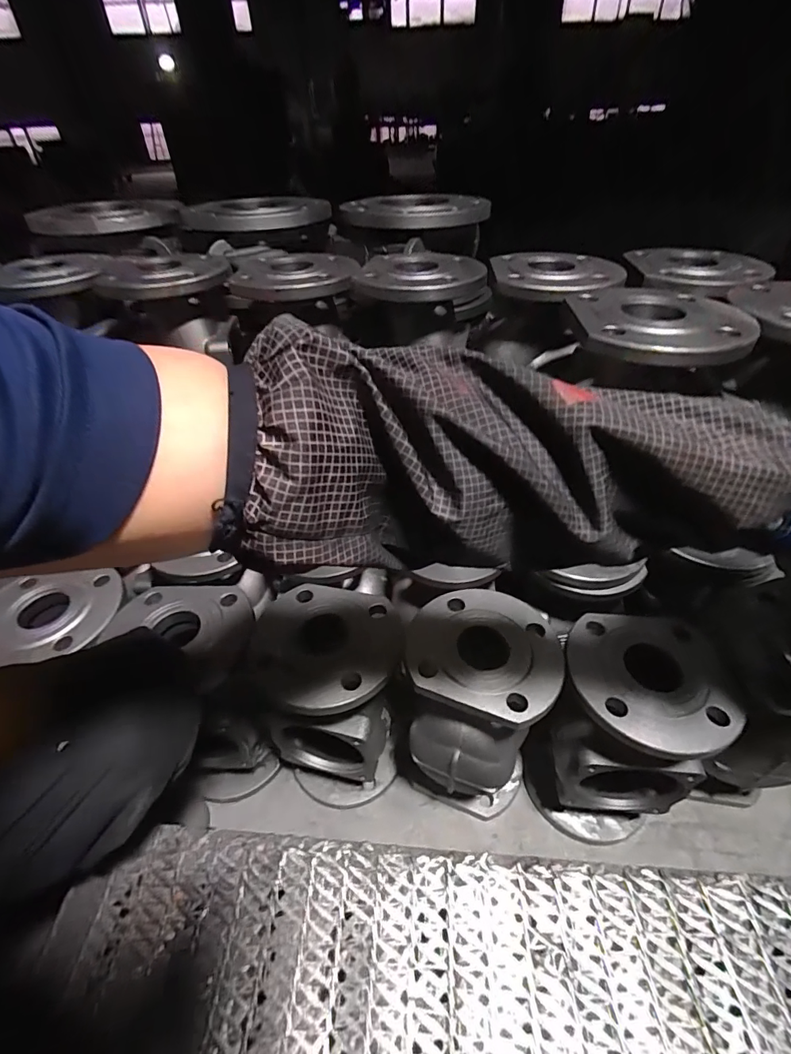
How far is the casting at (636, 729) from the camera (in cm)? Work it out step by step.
Endpoints: (614, 614), (614, 842)
Real span: about 26.5 cm
Span in pixels = 842 - 614 = 228 px
Focal length: about 460 px
Depth = focal length * real span / span in pixels = 460 * 26.5 / 228 = 53.5 cm
